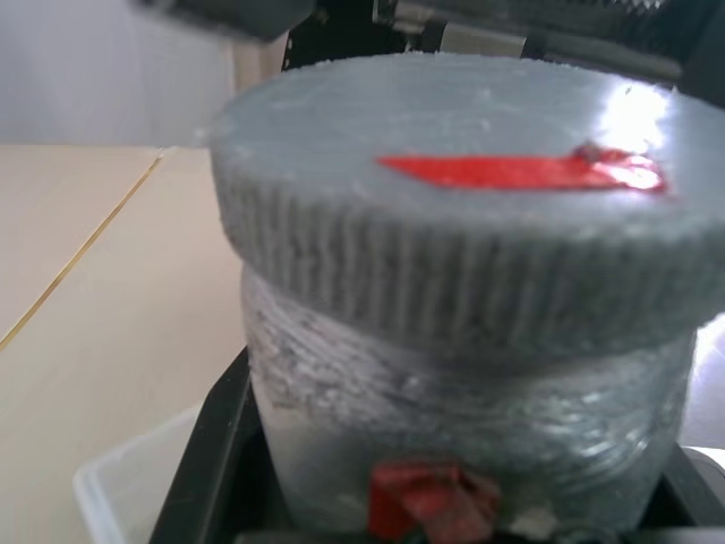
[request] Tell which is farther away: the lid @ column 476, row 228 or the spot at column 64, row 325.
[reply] The spot at column 64, row 325.
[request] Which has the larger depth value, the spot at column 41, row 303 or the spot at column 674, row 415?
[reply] The spot at column 41, row 303.
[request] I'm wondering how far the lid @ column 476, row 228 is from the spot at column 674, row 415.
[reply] About 0.045 metres.
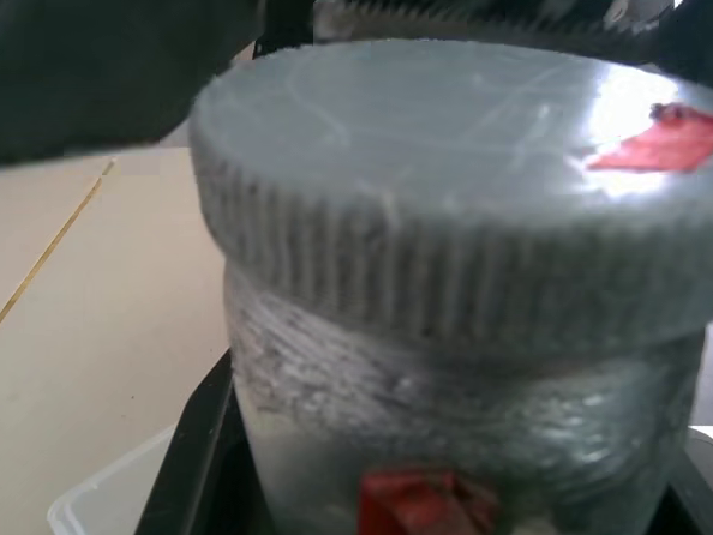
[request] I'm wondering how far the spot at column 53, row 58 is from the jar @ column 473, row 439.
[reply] About 0.073 metres.
